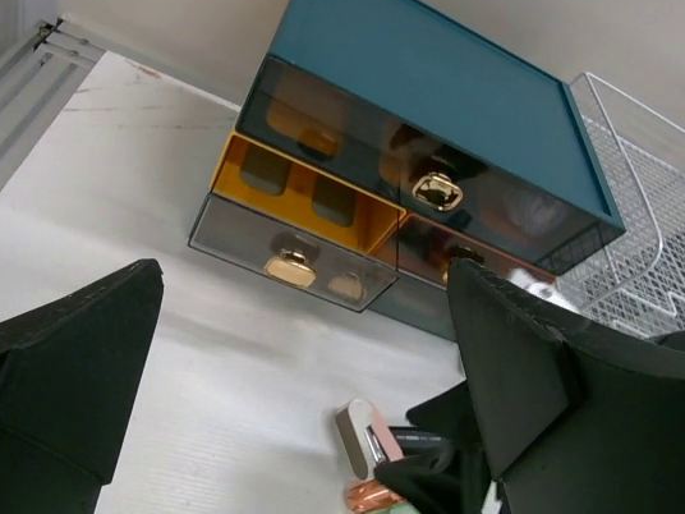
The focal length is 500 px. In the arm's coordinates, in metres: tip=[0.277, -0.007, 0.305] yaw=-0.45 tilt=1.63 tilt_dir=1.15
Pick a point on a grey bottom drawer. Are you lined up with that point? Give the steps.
Grey bottom drawer: pixel (235, 233)
Where the gripper would land if it went straight down: (134, 498)
Gap right in the picture ~ 0.035 m
Gap up in the picture ~ 0.222 m
Picture right, in the arm's axes = (cos(yaw), sin(yaw)) = (cos(-0.45), sin(-0.45)) = (0.900, -0.435)
Picture up, in the arm's axes = (-sin(yaw), cos(yaw)) = (0.435, 0.900)
Move = gap right * picture right + gap up * picture up = 0.035 * (0.900, -0.435) + 0.222 * (0.435, 0.900) = (0.128, 0.185) m
Target = tip + move = (0.277, -0.007) + (0.128, 0.185) = (0.405, 0.178) m
Distance to move = sqrt(0.128**2 + 0.185**2) = 0.225 m
Lined up (within 0.02 m)? 0.225 >= 0.02, so no
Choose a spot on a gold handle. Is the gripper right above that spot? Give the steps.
Gold handle: pixel (289, 267)
Where the gripper would land if it went straight down: (134, 498)
Gap right in the picture ~ 0.062 m
Gap up in the picture ~ 0.136 m
Picture right, in the arm's axes = (cos(yaw), sin(yaw)) = (cos(-0.45), sin(-0.45)) = (0.900, -0.435)
Picture up, in the arm's axes = (-sin(yaw), cos(yaw)) = (0.435, 0.900)
Move = gap right * picture right + gap up * picture up = 0.062 * (0.900, -0.435) + 0.136 * (0.435, 0.900) = (0.115, 0.095) m
Target = tip + move = (0.277, -0.007) + (0.115, 0.095) = (0.392, 0.088) m
Distance to move = sqrt(0.115**2 + 0.095**2) = 0.149 m
Lined up (within 0.02 m)? 0.149 >= 0.02, so no
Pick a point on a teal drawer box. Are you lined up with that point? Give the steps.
Teal drawer box: pixel (377, 91)
Where the gripper would land if it went straight down: (134, 498)
Gap right in the picture ~ 0.084 m
Gap up in the picture ~ 0.234 m
Picture right, in the arm's axes = (cos(yaw), sin(yaw)) = (cos(-0.45), sin(-0.45)) = (0.900, -0.435)
Picture up, in the arm's axes = (-sin(yaw), cos(yaw)) = (0.435, 0.900)
Move = gap right * picture right + gap up * picture up = 0.084 * (0.900, -0.435) + 0.234 * (0.435, 0.900) = (0.177, 0.174) m
Target = tip + move = (0.277, -0.007) + (0.177, 0.174) = (0.454, 0.167) m
Distance to move = sqrt(0.177**2 + 0.174**2) = 0.248 m
Lined up (within 0.02 m)? 0.248 >= 0.02, so no
